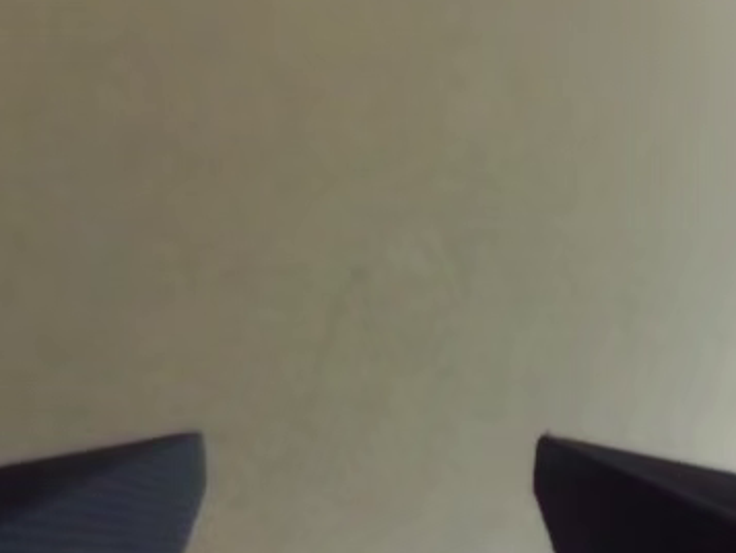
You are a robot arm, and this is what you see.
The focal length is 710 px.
Between point 452,490 and point 699,5, the nearer to the camera turns out to be point 452,490.
Between point 104,79 and point 429,525, the object deeper in the scene is point 429,525.
The distance between the lens and point 330,516 is 0.231 metres.
In this image, the depth of point 594,549 is roughly 0.086 metres.
Point 429,525 and point 594,549 are 0.172 metres apart.
Along the camera's viewing axis, point 728,333 is 0.350 metres out.
